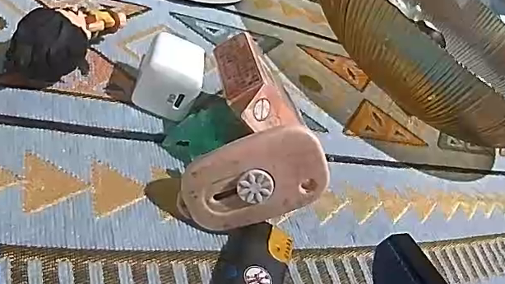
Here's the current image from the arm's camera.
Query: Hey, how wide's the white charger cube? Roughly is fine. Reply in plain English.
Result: Close to 30 mm.
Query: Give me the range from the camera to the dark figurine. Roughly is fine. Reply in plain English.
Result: Roughly 202 mm.
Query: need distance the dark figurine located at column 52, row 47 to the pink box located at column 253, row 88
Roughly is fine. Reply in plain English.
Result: roughly 84 mm
